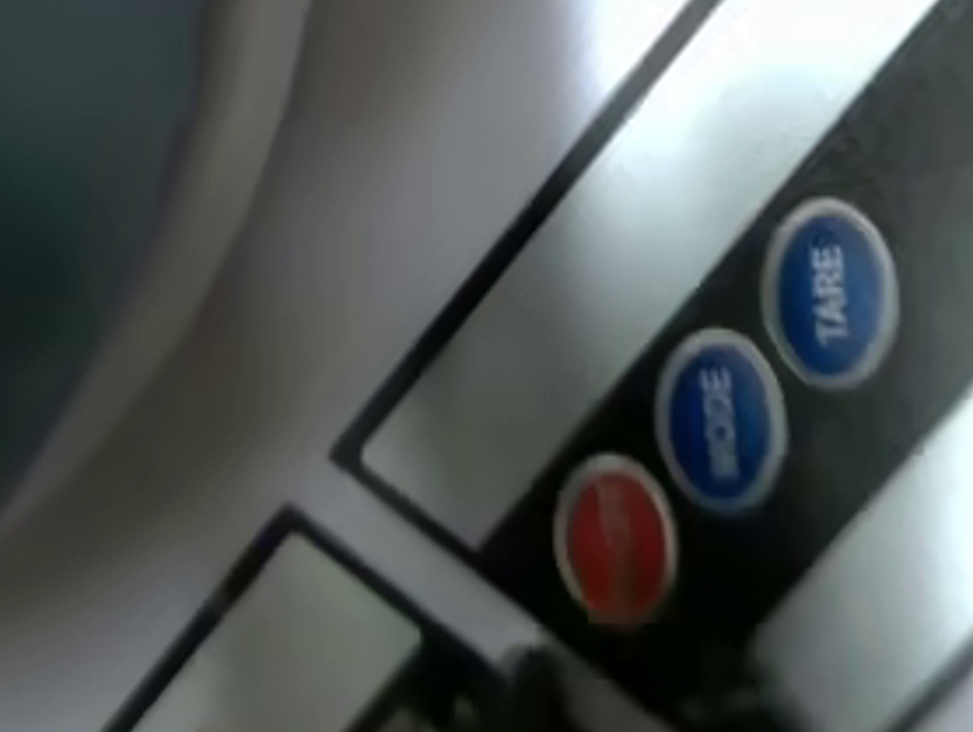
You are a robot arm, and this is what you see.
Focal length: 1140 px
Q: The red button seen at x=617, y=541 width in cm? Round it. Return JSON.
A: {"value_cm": 1}
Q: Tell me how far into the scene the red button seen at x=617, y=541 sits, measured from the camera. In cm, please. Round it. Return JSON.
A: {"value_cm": 10}
